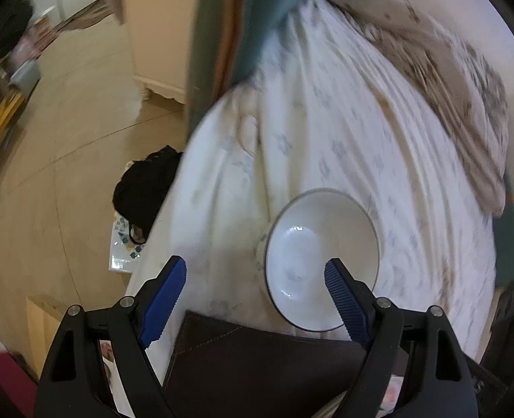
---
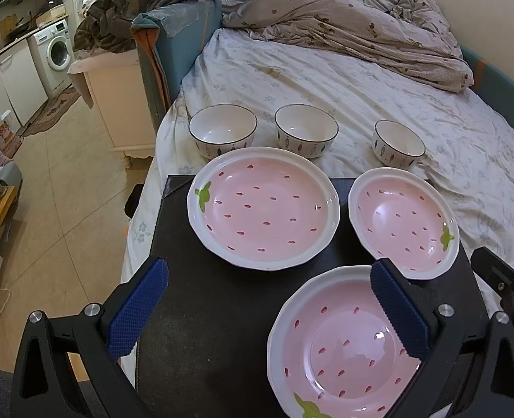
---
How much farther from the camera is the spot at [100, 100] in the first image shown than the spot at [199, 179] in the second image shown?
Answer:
27.2 cm.
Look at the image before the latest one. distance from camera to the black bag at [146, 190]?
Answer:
33.8 cm.
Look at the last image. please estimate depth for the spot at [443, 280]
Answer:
25.5 cm.
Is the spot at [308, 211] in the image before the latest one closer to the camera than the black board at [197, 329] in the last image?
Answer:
Yes.
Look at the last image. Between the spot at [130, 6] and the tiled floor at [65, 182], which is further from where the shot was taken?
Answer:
The tiled floor at [65, 182].
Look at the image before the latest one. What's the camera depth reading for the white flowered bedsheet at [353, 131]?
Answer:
24.6 cm.
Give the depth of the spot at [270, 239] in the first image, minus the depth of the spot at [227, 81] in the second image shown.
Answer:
-39.4 cm.
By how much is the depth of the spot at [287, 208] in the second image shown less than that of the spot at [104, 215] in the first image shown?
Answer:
19.4 cm.
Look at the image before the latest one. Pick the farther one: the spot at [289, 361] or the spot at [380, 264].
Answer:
The spot at [380, 264].
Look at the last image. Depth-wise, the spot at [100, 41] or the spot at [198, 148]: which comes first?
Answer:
The spot at [198, 148].
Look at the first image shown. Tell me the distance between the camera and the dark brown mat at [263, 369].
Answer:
15.3 cm.
